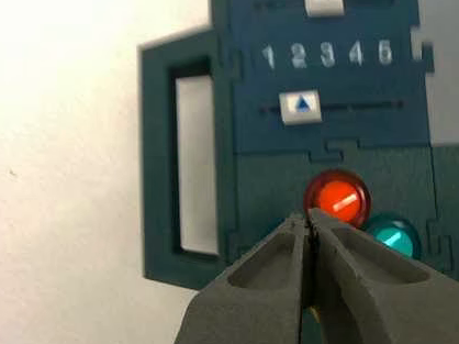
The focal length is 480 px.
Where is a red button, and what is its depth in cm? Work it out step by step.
Pixel: (337, 197)
Opposite edges: (309, 183), (371, 206)
Apparent size = sqrt((371 - 309)^2 + (206 - 183)^2) = 66 px
Real size: about 3.3 cm
Distance = focal length * real size / apparent size = 480 * 3.3 / 66 = 24.0 cm
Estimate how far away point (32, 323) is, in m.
0.314
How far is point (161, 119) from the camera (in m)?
0.244
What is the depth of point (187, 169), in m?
0.327
